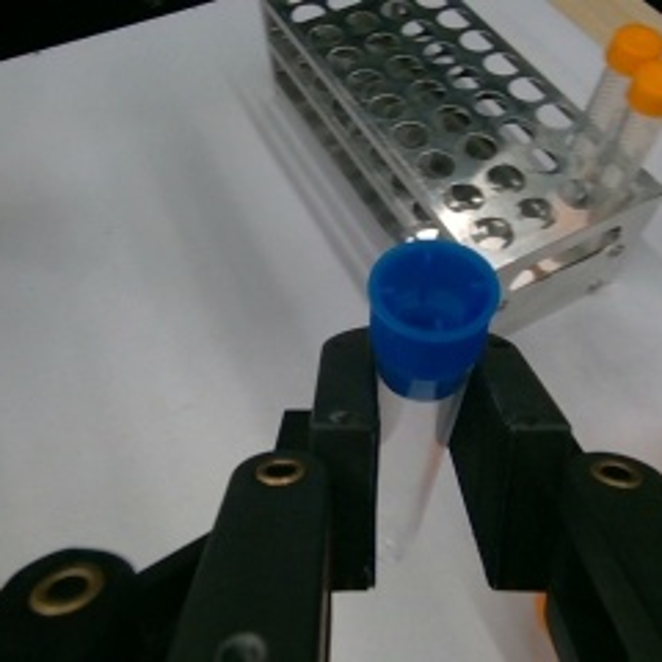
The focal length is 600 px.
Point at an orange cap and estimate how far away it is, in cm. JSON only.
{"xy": [660, 86], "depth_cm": 22.7}
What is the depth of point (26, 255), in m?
0.35
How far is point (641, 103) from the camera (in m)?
0.23
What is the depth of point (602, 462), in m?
0.07
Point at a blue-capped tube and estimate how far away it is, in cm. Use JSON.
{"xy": [431, 279], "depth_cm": 8.2}
